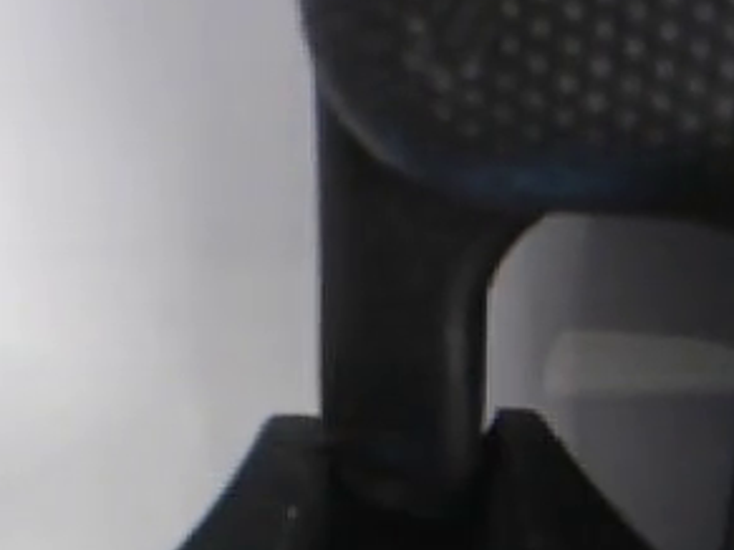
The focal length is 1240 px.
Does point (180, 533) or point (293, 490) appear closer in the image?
point (293, 490)

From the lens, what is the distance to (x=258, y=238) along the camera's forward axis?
0.149 m

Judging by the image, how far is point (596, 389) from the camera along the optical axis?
149 mm

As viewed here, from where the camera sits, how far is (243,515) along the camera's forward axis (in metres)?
0.095

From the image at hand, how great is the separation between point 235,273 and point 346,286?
0.152ft

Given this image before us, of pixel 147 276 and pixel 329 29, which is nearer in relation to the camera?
pixel 329 29

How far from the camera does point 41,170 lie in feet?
0.490

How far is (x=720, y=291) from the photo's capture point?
14.3 centimetres

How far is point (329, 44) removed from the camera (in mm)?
85

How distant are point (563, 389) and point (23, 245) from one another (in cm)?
6.8

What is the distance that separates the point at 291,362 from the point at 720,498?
2.14 inches

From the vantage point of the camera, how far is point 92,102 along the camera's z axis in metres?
0.146

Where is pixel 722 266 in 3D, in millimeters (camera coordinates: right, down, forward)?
(41, -1, 142)

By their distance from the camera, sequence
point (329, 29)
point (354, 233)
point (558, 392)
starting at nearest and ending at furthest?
1. point (329, 29)
2. point (354, 233)
3. point (558, 392)

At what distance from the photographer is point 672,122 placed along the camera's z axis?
8.3cm

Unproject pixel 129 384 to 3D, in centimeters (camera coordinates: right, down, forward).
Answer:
(-3.0, 1.4, 15.8)

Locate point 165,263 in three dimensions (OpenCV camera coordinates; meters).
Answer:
(-0.024, -0.001, 0.151)

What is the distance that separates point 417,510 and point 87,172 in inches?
2.47

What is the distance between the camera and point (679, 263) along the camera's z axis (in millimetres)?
143

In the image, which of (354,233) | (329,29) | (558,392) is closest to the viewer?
(329,29)

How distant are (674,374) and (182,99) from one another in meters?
0.066

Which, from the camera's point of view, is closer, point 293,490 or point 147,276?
point 293,490

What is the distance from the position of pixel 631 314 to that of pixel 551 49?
0.226ft
